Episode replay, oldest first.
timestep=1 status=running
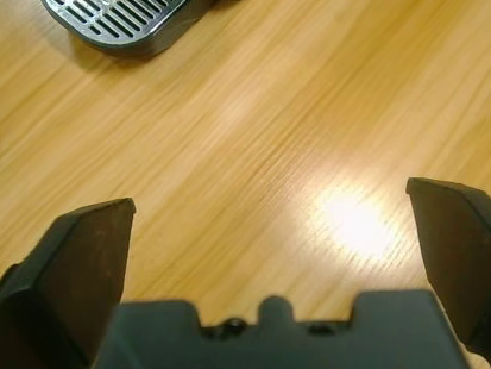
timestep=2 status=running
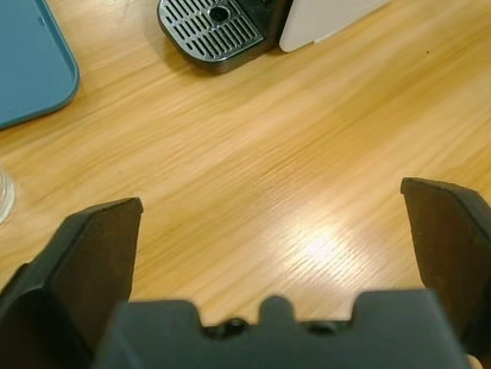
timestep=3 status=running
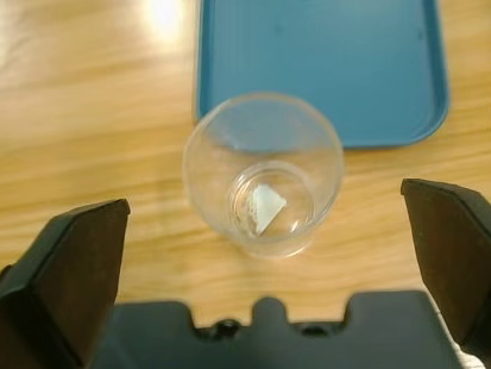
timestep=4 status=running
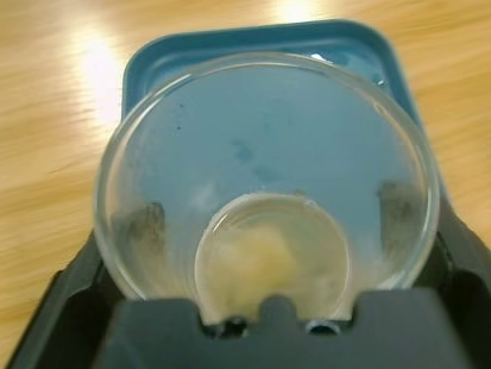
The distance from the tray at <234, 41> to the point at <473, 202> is 0.18 m.
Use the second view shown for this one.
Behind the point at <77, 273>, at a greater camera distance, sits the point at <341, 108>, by 0.29 m.
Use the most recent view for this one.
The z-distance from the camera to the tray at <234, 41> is 0.24 m.
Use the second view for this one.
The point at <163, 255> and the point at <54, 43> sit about 0.21 m from each other.
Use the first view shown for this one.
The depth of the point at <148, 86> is 0.25 m.
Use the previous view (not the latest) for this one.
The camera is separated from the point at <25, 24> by 0.31 m.
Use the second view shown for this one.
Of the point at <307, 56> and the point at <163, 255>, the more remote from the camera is the point at <307, 56>.
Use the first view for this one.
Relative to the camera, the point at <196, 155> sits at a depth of 0.24 m.
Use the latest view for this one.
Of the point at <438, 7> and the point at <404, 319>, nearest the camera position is the point at <404, 319>.
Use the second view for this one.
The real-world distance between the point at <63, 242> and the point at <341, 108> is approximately 0.33 m.
